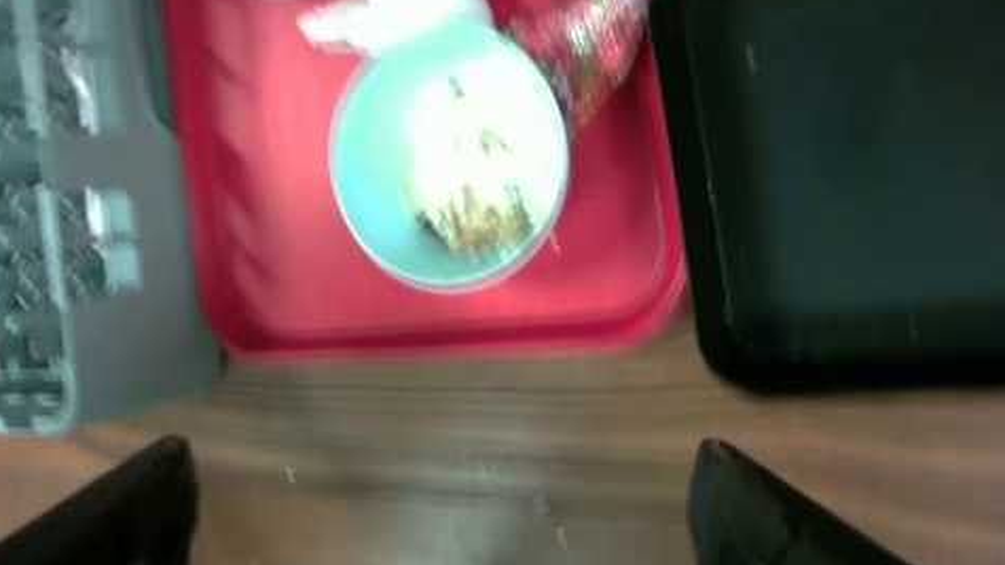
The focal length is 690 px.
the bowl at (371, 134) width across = 12 centimeters
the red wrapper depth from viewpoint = 31 centimeters
